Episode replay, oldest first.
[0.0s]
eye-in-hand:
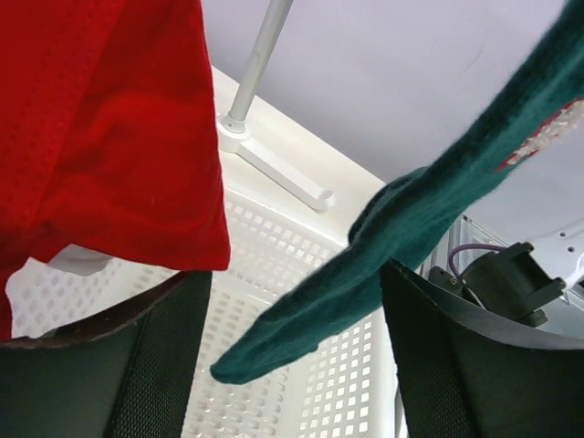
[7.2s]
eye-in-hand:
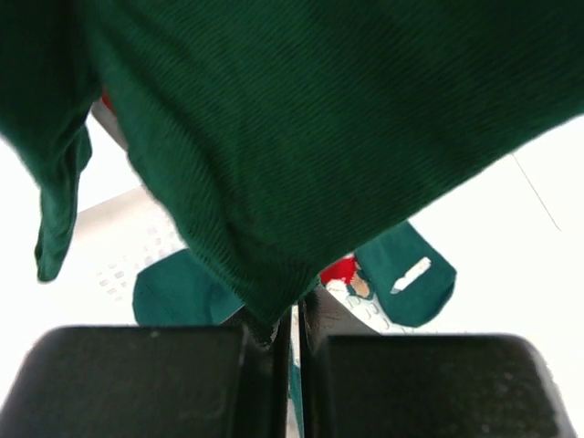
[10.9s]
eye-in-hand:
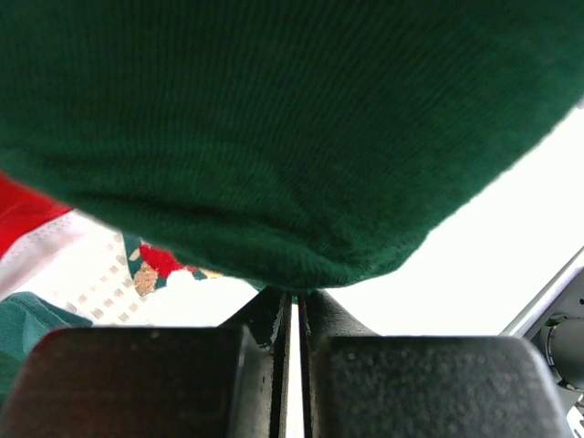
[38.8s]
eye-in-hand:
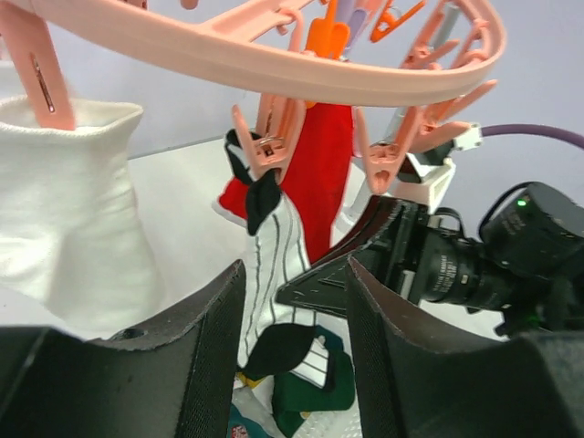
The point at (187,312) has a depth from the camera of 3.6 inches.
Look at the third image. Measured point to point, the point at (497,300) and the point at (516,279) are 1.3 inches apart.
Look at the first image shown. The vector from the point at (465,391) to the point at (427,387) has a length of 1.0 inches.
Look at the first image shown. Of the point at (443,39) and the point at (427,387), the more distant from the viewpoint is the point at (443,39).
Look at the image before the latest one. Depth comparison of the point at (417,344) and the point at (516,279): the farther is the point at (516,279).
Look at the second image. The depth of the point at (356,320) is 3.4 inches.
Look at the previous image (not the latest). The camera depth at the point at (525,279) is 14.1 inches.
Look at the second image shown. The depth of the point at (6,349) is 10.1 inches.
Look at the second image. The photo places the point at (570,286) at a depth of 15.5 inches.
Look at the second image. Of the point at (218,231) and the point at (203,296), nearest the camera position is the point at (218,231).
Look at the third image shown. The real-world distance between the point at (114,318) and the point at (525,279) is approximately 15.0 inches.
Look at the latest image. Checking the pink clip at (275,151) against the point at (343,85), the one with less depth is the point at (343,85).
